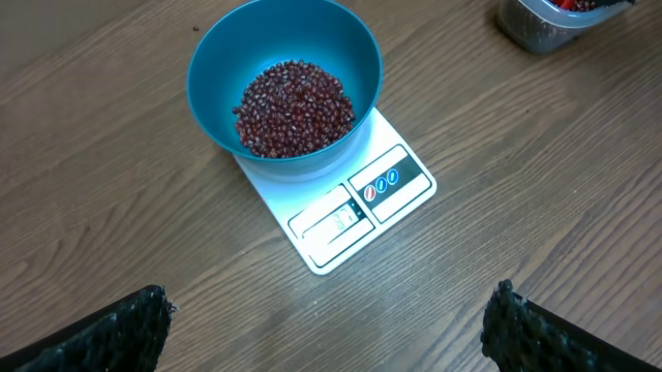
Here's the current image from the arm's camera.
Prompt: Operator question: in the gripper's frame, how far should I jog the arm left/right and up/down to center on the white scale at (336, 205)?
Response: You'd move 0.4 cm to the right and 9.0 cm down.

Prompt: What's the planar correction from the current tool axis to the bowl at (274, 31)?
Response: To center the bowl at (274, 31) on the tool axis, the gripper moves 5.8 cm to the left and 6.5 cm up.

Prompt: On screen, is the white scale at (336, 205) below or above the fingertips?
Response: The white scale at (336, 205) appears above the fingertips in the frame.

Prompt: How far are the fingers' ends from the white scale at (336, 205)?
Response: I'd put it at 23.7 cm.

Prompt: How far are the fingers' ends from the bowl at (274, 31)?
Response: I'd put it at 31.3 cm.

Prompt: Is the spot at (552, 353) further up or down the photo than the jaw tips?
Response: The spot at (552, 353) is further down in the photo.

